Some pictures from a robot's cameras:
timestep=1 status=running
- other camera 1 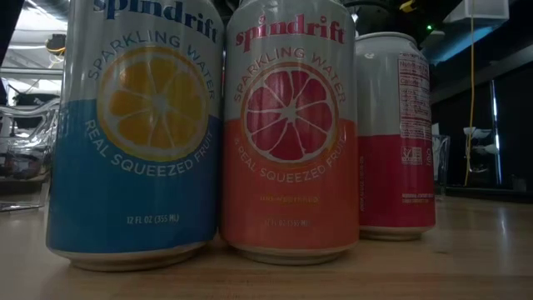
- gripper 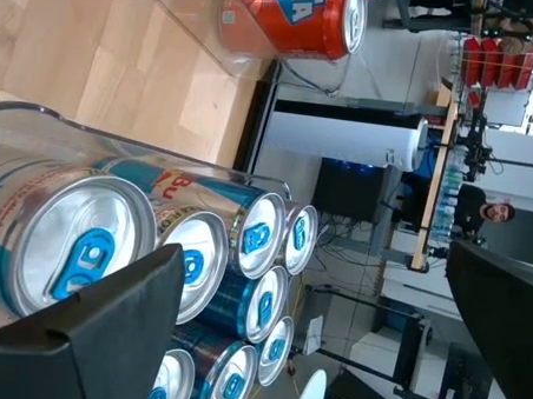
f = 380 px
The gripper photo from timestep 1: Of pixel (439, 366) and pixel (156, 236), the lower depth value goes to pixel (156, 236).
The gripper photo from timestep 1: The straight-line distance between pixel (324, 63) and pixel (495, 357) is 33.1 centimetres.
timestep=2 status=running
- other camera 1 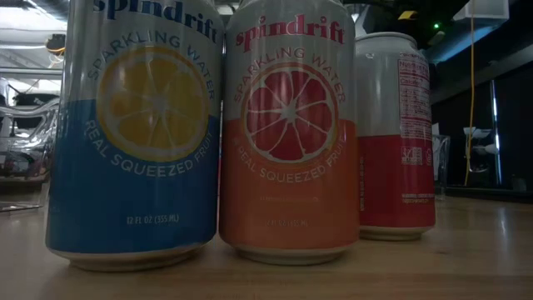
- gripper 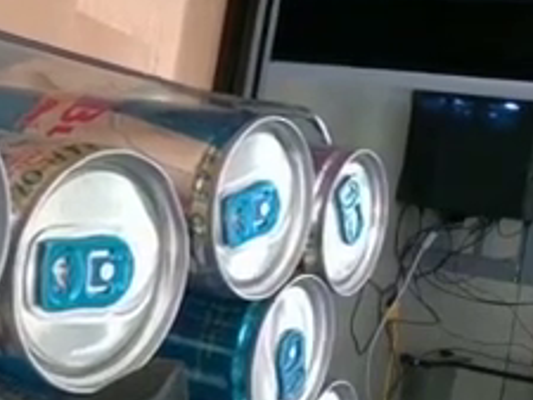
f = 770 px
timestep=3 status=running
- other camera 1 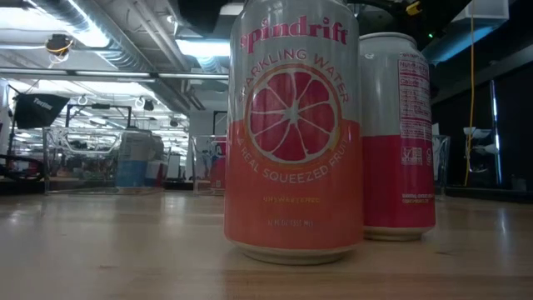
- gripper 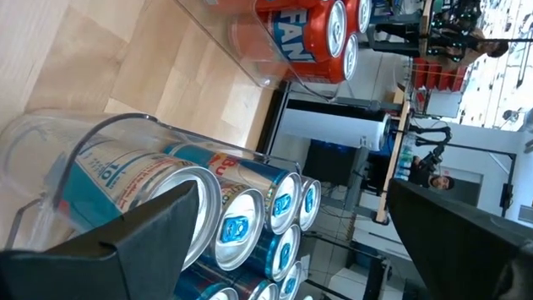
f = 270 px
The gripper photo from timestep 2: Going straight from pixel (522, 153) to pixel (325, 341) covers 280.2 centimetres.
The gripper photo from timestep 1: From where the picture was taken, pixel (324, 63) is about 37.1 centimetres away.
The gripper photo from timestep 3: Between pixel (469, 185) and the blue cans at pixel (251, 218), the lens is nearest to the blue cans at pixel (251, 218).
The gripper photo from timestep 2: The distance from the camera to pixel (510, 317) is 376.0 centimetres.
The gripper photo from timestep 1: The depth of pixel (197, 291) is 18.0 centimetres.
